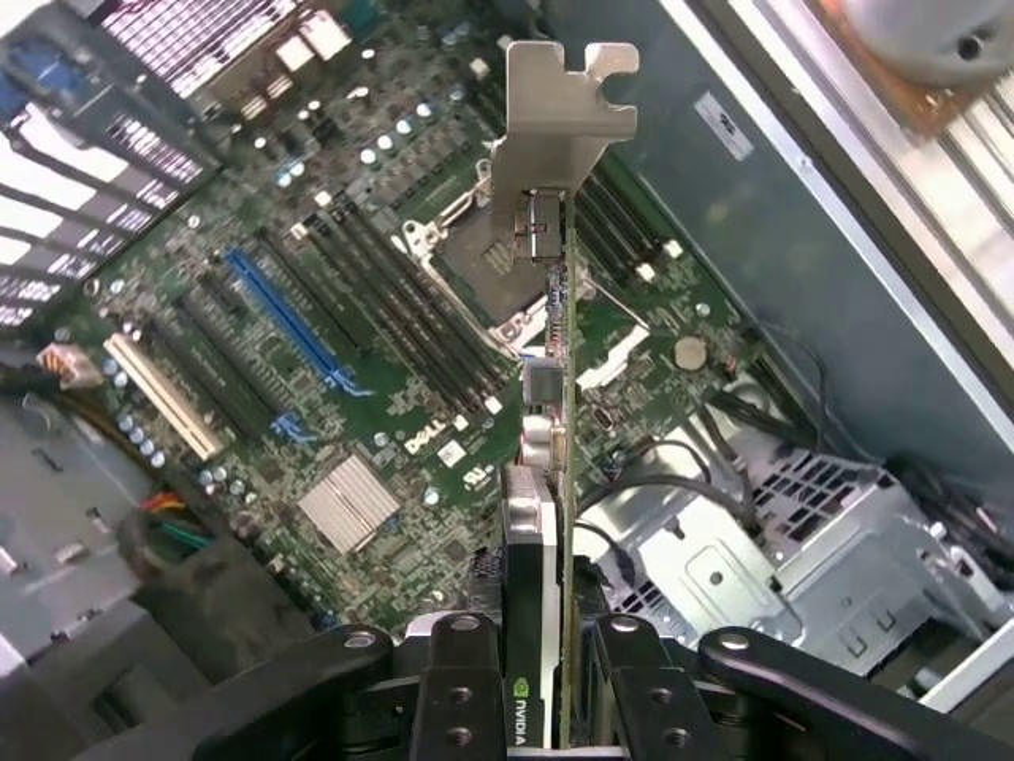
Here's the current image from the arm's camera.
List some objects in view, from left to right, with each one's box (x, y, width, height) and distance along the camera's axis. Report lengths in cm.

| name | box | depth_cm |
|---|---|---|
| green motherboard | [54, 0, 699, 629] | 36.1 |
| black cable | [574, 520, 63, 70] | 38.3 |
| black cable | [577, 474, 180, 57] | 30.5 |
| black cable | [697, 406, 60, 120] | 38.9 |
| black cable | [708, 390, 108, 60] | 38.3 |
| black cable | [732, 355, 84, 84] | 38.5 |

